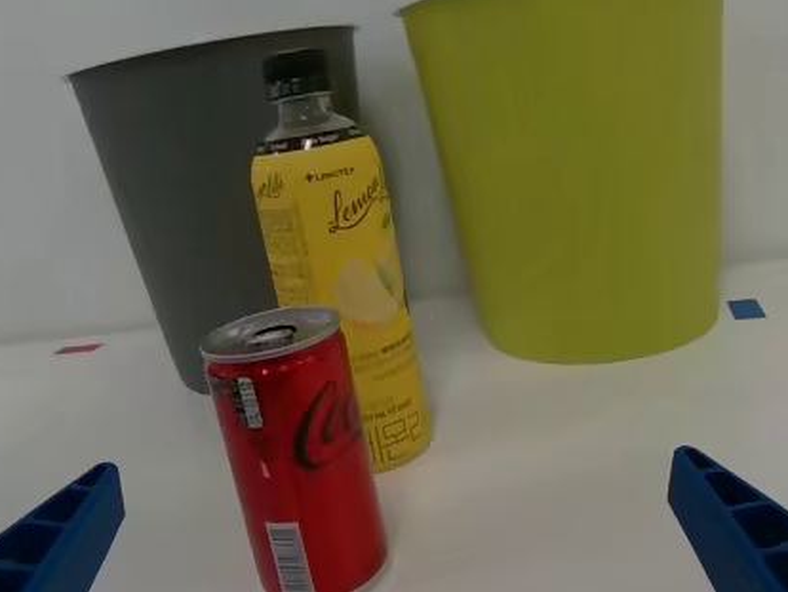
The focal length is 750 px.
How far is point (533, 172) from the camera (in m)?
0.425
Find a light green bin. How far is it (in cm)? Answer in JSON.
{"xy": [579, 151], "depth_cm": 41.3}
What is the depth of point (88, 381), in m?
0.587
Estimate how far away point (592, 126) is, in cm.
40.7
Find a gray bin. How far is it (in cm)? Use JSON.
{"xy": [176, 151], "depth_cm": 44.9}
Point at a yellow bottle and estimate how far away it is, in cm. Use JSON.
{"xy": [322, 202], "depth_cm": 33.5}
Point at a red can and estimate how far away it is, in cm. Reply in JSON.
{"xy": [286, 408], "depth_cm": 25.6}
